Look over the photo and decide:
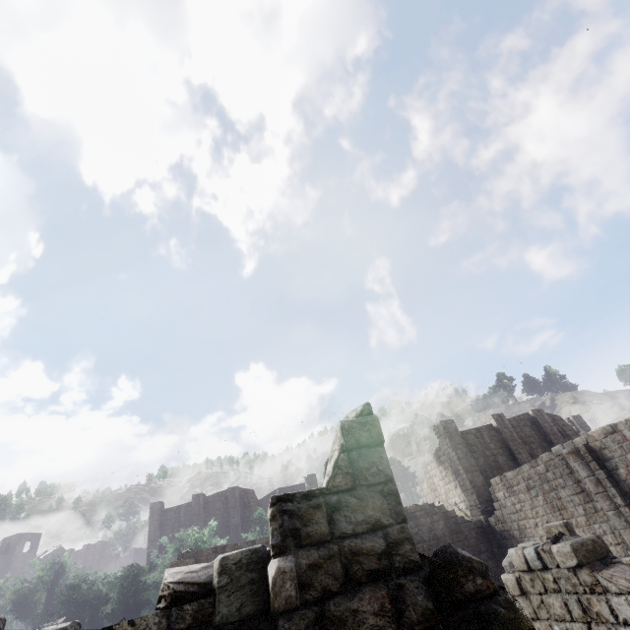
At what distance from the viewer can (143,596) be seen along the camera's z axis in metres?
26.4

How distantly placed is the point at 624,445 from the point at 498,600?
1571 cm

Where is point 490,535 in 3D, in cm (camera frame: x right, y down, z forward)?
(1150, 1441, 2062)

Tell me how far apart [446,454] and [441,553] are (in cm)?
2487

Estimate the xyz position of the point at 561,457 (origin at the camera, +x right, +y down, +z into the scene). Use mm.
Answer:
(12476, 7197, 15938)

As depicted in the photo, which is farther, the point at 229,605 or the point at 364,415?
the point at 364,415

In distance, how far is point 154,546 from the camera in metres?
35.8

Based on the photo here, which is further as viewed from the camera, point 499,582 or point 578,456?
point 499,582

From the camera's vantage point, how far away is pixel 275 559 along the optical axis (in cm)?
262

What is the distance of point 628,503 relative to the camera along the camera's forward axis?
13.2 metres

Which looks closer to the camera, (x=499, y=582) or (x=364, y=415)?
(x=364, y=415)

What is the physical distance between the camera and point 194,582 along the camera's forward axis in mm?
2715

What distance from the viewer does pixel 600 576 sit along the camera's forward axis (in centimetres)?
561

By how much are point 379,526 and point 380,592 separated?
465mm

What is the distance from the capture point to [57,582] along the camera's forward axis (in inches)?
1684

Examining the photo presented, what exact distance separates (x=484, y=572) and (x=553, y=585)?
536cm

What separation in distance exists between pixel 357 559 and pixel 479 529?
24433 millimetres

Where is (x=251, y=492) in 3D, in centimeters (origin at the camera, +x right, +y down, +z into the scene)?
(-794, 2221, 3938)

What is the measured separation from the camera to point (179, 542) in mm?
28594

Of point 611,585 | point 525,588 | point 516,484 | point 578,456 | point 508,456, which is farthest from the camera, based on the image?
point 508,456

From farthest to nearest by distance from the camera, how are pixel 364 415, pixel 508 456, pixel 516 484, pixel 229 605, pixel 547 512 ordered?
1. pixel 508 456
2. pixel 516 484
3. pixel 547 512
4. pixel 364 415
5. pixel 229 605

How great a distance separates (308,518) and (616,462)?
693 inches

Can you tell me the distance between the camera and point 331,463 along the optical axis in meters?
3.29
